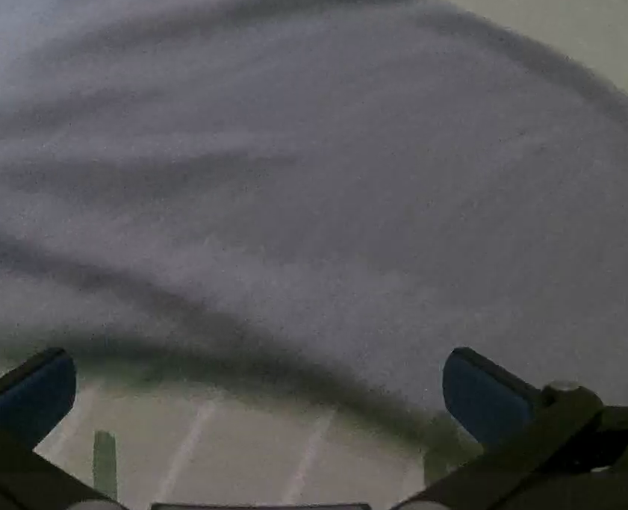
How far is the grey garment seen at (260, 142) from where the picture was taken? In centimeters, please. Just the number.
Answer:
22.0
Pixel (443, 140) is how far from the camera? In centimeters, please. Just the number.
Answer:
23.4
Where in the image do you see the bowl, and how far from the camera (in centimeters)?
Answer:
Can't see any bowl.
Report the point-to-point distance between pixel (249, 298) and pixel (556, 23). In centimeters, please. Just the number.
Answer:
27.6
